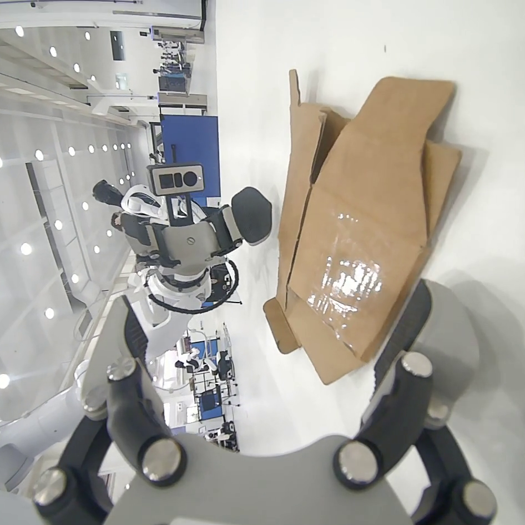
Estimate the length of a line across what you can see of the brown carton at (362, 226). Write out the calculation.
Actual size: about 15.6 cm
Edges: (347, 373), (378, 82)
Apparent size = sqrt((378 - 347)^2 + (373 - 82)^2) = 293 px
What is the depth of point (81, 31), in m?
5.19
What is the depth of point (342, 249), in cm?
14.9
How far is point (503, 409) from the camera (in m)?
0.09
